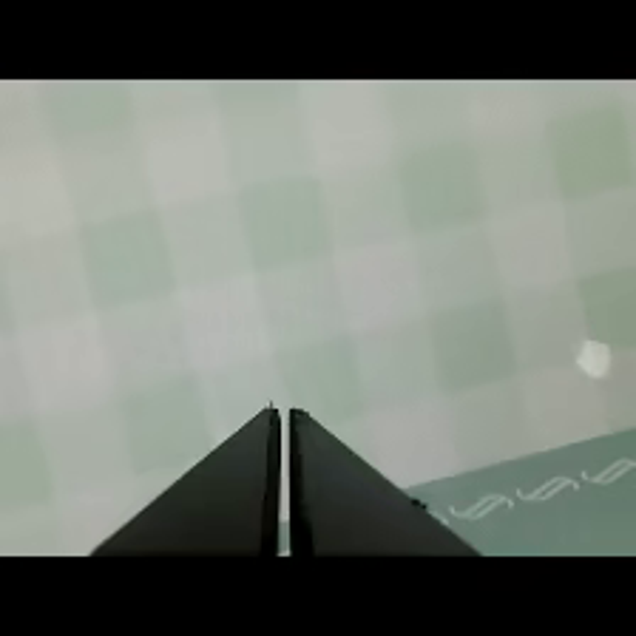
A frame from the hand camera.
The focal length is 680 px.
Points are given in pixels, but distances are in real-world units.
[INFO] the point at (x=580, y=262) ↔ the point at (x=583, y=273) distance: 6 millimeters
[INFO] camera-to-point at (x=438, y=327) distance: 331 millimeters
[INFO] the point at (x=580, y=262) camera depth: 331 millimeters
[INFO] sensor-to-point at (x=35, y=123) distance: 310 millimeters
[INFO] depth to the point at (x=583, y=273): 332 millimeters
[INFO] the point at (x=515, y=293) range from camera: 331 millimeters
